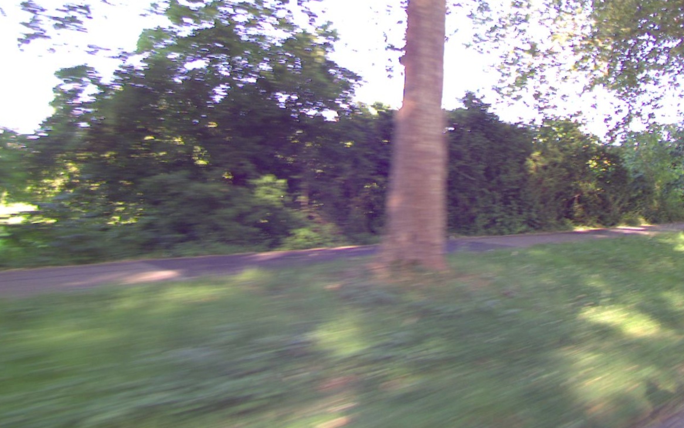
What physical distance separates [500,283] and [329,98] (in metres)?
8.36

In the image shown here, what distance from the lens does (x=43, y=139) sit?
14.0 meters

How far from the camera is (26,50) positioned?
45.4 ft

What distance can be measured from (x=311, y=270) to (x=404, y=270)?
1.25m

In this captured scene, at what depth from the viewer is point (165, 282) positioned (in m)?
7.26

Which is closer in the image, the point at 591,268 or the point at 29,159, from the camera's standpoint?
the point at 591,268

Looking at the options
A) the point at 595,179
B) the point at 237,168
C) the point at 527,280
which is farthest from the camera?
the point at 595,179

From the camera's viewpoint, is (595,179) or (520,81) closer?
(520,81)

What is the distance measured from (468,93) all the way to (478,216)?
3.93 m

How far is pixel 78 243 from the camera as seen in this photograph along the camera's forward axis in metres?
10.1

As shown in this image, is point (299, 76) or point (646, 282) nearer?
point (646, 282)

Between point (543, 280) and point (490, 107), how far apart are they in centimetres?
1197

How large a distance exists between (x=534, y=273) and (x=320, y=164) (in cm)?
690

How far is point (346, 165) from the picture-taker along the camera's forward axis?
14727 millimetres

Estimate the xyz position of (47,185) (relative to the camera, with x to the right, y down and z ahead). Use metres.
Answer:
(-8.40, -0.79, 16.66)

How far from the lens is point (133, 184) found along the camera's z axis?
46.3ft

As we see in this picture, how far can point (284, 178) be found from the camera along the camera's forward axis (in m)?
15.9

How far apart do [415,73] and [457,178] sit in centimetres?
1034

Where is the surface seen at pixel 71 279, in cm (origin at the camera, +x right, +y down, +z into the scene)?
(-367, 86, 797)

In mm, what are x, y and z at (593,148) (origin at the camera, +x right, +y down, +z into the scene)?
(9931, -2505, 22846)

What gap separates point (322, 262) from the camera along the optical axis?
8643 millimetres

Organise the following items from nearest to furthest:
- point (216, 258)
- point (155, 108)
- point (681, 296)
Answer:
point (681, 296) → point (216, 258) → point (155, 108)

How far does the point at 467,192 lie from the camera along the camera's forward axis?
1844cm
